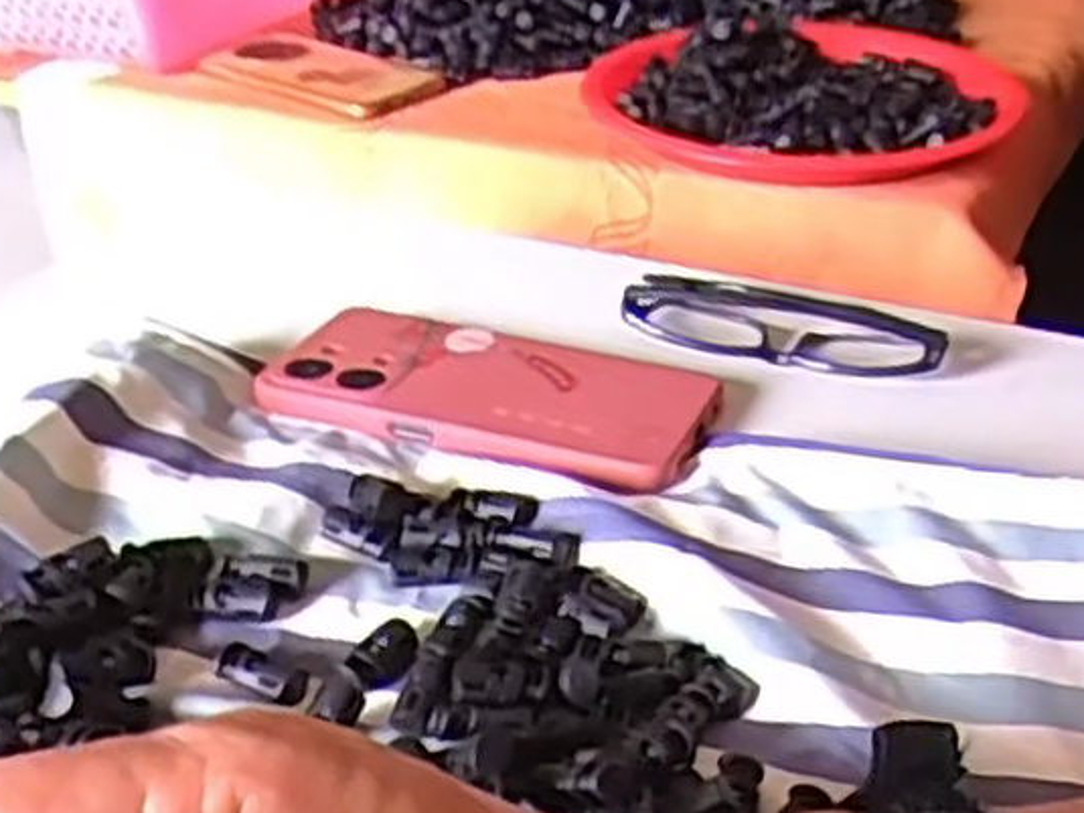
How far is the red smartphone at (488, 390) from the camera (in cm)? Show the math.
Opposite edges: (273, 360), (703, 446)
Actual size parallel to the image plane ≈ 16.8 cm
Size in pixels = sqrt((703 - 273)^2 + (446 - 360)^2) = 439 px
Focal length ≈ 1430 px
Depth = focal length * actual size / size in pixels = 1430 * 16.8 / 439 = 54.7 cm
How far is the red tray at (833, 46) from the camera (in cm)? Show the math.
Opposite edges: (580, 98), (1030, 98)
Actual size parallel to the image plane ≈ 27.7 cm
Size in pixels = 1030 - 580 = 450 px
Depth = focal length * actual size / size in pixels = 1430 * 27.7 / 450 = 88.0 cm
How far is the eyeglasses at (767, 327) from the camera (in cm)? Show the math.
Opposite edges: (621, 300), (947, 356)
Actual size parallel to the image plane ≈ 13.9 cm
Size in pixels = sqrt((947 - 621)^2 + (356 - 300)^2) = 331 px
Depth = focal length * actual size / size in pixels = 1430 * 13.9 / 331 = 60.1 cm
